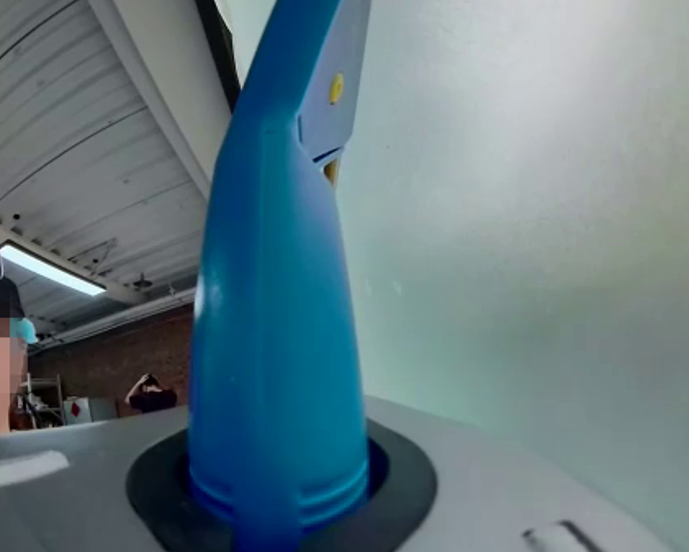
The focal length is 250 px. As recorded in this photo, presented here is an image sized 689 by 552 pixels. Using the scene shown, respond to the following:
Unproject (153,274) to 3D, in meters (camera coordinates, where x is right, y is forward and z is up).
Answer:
(-2.353, 2.530, -0.007)

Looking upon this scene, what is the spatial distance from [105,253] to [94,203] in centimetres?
77.3

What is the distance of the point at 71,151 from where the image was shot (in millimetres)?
862

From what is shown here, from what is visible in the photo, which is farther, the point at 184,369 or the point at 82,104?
the point at 184,369

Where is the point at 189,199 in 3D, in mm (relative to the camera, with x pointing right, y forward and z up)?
(-1307, 1799, 659)

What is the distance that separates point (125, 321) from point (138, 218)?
1885 mm

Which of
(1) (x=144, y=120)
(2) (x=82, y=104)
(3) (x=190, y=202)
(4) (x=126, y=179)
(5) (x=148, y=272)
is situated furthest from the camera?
(5) (x=148, y=272)

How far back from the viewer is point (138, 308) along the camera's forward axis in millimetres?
2465

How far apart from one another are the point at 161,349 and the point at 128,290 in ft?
3.032

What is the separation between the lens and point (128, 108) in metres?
0.907

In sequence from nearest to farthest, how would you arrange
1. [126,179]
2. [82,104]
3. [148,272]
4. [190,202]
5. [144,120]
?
[82,104], [144,120], [126,179], [190,202], [148,272]

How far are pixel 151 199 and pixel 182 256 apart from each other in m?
1.046

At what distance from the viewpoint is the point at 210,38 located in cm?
66.8

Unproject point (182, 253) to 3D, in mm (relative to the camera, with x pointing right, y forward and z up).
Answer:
(-1822, 2439, 249)

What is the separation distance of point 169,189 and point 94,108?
859 mm

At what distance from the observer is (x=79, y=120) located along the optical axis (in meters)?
0.759

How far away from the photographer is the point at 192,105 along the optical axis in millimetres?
918

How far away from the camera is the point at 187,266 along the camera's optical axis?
2.728 m

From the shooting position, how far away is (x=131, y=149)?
113.7 centimetres

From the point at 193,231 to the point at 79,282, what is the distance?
48.68 inches

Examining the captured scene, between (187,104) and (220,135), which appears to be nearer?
(187,104)

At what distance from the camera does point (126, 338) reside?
263.1cm

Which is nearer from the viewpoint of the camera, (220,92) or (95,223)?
(220,92)
